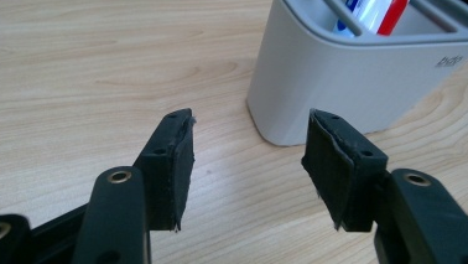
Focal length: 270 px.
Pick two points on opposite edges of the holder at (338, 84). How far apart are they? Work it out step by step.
Real size ≈ 14.2 cm
Edge pixels: (258, 57), (452, 71)
Size in pixels = sqrt((452 - 258)^2 + (71 - 57)^2) = 195 px
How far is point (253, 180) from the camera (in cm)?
21.0
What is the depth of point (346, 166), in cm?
7.4
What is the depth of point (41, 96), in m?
0.23
